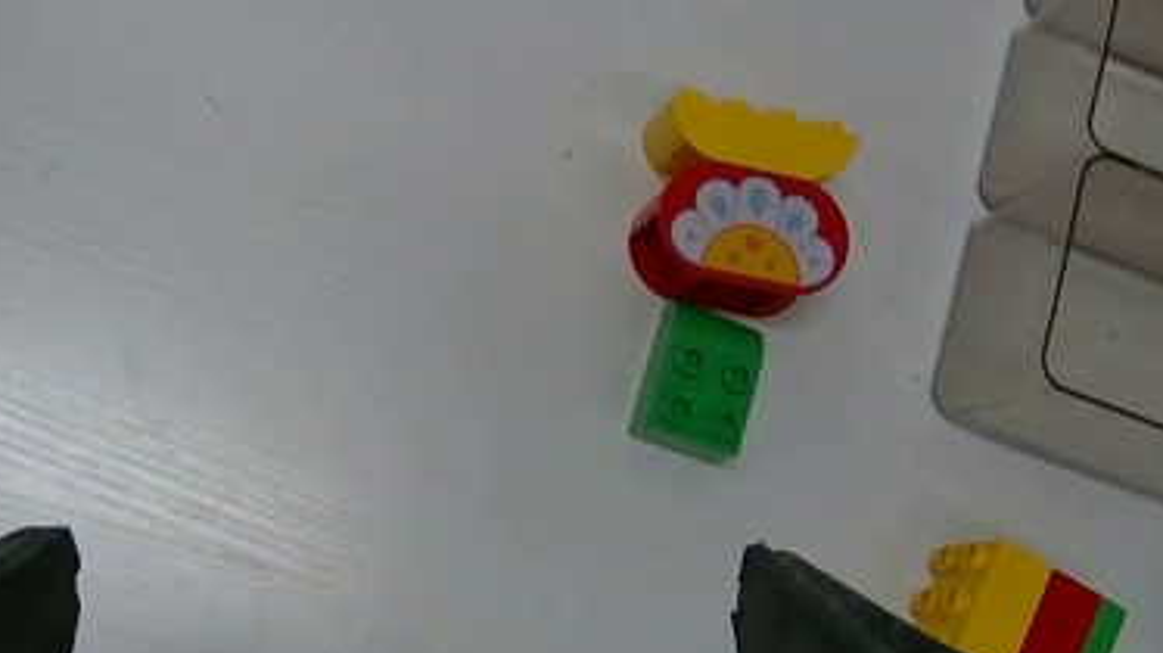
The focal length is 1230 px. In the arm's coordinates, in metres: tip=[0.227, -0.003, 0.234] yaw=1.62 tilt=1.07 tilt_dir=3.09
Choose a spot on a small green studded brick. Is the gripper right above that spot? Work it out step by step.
Small green studded brick: pixel (691, 405)
Where the gripper would land: (294, 616)
Error right in the picture ≈ 0.118 m
Error up in the picture ≈ 0.066 m
Picture right, in the arm's axes = (cos(yaw), sin(yaw)) = (cos(1.62), sin(1.62)) = (-0.049, 0.999)
Picture up, in the arm's axes = (-sin(yaw), cos(yaw)) = (-0.999, -0.049)
Move = error right × picture right + error up × picture up = 0.118 × (-0.049, 0.999) + 0.066 × (-0.999, -0.049) = (-0.072, 0.115) m
Target = tip + move = (0.227, -0.003) + (-0.072, 0.115) = (0.155, 0.112) m
Length of the move = √((-0.072)² + 0.115²) = 0.136 m
Lined up (within 0.02 m)? 0.136 ≥ 0.02, so no
